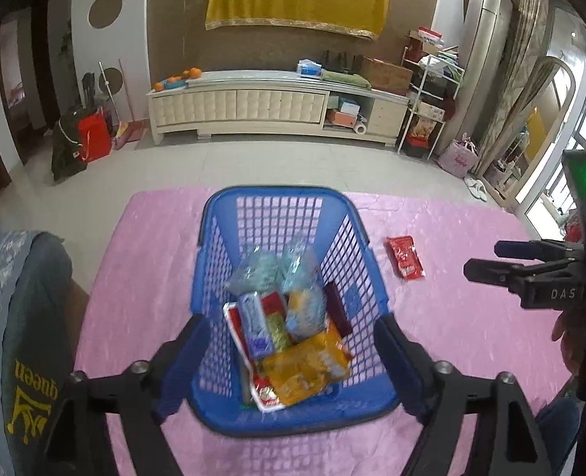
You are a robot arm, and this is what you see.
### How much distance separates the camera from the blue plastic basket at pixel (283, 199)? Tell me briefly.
Roughly 1.0 feet from the viewpoint.

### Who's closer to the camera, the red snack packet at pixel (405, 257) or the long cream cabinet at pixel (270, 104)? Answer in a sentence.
It's the red snack packet.

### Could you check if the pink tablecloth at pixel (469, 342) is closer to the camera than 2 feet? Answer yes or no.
Yes

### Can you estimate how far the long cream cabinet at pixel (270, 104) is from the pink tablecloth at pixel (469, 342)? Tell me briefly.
Straight line: 4.9 feet.

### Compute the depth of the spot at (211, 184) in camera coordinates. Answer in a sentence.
The spot at (211, 184) sits about 3.8 feet away.

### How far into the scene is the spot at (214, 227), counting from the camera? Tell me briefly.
About 0.9 feet.

